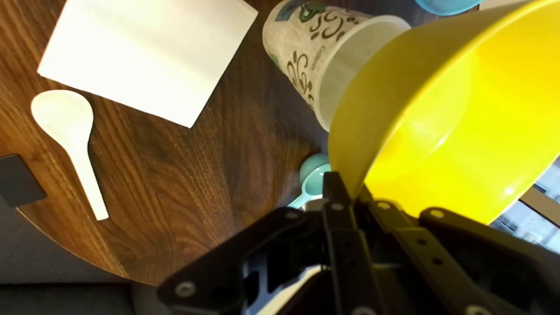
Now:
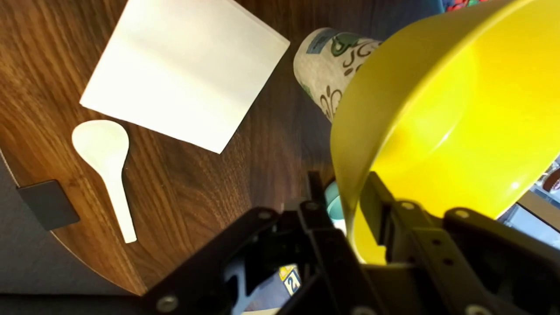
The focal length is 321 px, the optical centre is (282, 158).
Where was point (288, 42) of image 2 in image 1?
[255, 11]
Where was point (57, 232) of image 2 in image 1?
[23, 209]
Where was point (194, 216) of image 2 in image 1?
[167, 192]
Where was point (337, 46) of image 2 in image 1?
[306, 13]
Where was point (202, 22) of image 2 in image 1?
out of view
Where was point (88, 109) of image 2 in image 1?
[47, 79]
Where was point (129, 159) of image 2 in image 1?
[95, 133]
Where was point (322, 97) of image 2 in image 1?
[288, 64]
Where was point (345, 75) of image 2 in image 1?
[312, 39]
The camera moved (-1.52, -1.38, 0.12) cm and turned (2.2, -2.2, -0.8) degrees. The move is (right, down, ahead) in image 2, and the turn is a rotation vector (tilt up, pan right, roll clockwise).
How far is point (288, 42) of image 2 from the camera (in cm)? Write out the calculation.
In image 1: (255, 11)
Lens distortion: small
Without the rotation = (255, 11) rotated by (-2.2, 2.2, 0.8) degrees = (270, 26)
Shift in x = 270 - 288 = -18 px
Pixels from centre = 270 - 282 = -12 px
Depth = (focal length · move right - pixels from centre · move ahead) / shift = (321 · (-1.52) - (-12) · 0.12) / (-18) = (-487.92 - (-1.44)) / (-18) = -486.48 / (-18) = 27.0 cm
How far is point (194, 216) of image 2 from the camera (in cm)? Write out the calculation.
In image 1: (167, 192)
Lens distortion: small
Without the rotation = (167, 192) rotated by (-2.2, 2.2, 0.8) degrees = (180, 202)
Shift in x = 180 - 194 = -14 px
Pixels from centre = 180 - 282 = -102 px
Depth = (focal length · move right - pixels from centre · move ahead) / shift = (321 · (-1.52) - (-102) · 0.12) / (-14) = (-487.92 - (-12.24)) / (-14) = -475.68 / (-14) = 34.0 cm
